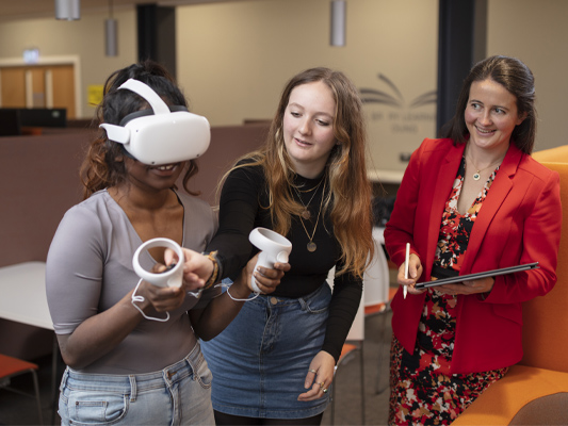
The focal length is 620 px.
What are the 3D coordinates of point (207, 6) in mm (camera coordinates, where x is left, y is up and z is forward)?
(1256, 3378, 10217)

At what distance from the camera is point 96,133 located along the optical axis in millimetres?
1160

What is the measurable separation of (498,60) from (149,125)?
38.6 inches

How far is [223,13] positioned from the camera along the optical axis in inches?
394

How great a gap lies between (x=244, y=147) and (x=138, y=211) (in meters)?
4.22

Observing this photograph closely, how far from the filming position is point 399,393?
1802 millimetres

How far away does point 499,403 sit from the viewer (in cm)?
164

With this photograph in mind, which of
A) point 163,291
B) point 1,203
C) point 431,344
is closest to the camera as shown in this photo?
point 163,291

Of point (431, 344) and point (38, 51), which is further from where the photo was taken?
point (38, 51)

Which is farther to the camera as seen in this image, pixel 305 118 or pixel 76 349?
pixel 305 118

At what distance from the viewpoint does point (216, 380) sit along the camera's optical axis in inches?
61.4

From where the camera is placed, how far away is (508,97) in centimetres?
155

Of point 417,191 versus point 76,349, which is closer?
point 76,349

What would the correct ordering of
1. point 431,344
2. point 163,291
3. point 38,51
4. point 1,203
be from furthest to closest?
point 38,51 > point 1,203 > point 431,344 > point 163,291

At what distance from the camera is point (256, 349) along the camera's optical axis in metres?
1.51

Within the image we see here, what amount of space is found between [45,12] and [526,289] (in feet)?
33.1

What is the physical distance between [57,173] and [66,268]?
2797 millimetres

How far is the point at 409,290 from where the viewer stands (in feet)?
5.21

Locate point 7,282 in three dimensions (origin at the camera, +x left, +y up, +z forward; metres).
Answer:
(1.26, -0.32, 2.87)

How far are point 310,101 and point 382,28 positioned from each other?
25.0 ft

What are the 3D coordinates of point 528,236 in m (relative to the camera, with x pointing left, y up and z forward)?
(-0.62, -0.06, 1.58)

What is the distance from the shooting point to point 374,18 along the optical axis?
858 centimetres

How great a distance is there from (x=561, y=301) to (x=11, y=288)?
224 cm
